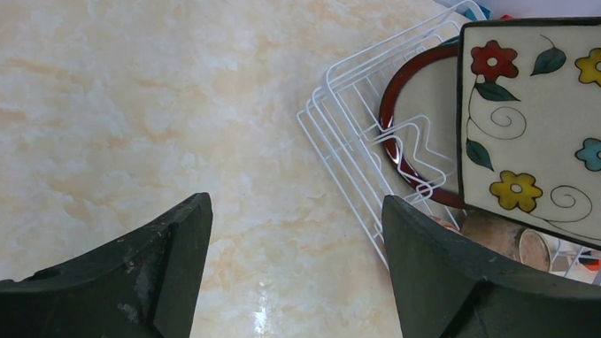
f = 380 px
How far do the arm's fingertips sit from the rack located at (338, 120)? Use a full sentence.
The rack sits 36.9 centimetres from the gripper's fingertips.
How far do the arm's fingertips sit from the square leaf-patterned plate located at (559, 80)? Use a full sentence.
The square leaf-patterned plate sits 29.5 centimetres from the gripper's fingertips.
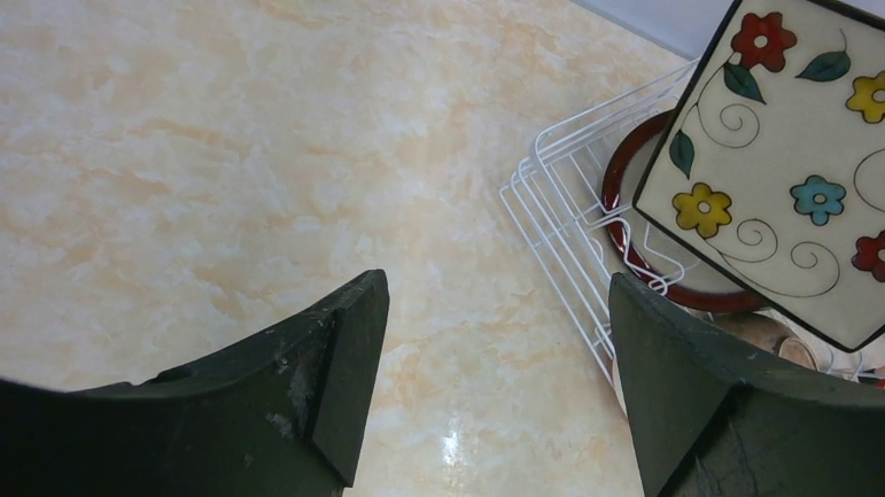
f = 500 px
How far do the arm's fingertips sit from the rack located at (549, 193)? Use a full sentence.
The rack sits 38.8 centimetres from the gripper's fingertips.
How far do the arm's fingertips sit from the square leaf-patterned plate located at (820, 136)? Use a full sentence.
The square leaf-patterned plate sits 31.3 centimetres from the gripper's fingertips.
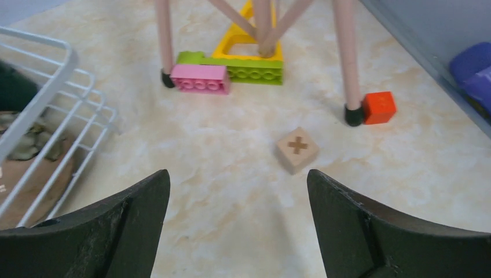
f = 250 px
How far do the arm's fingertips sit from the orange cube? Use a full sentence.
The orange cube sits 17.9 centimetres from the gripper's fingertips.
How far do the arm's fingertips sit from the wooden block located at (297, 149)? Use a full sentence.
The wooden block located at (297, 149) sits 10.2 centimetres from the gripper's fingertips.
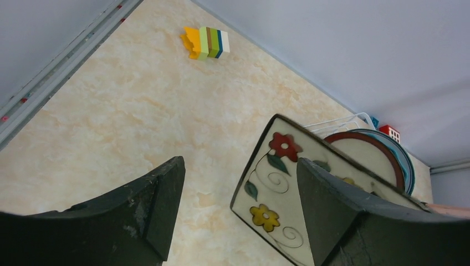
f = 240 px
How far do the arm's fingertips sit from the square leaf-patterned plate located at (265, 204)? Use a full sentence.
The square leaf-patterned plate sits 21.4 centimetres from the gripper's fingertips.
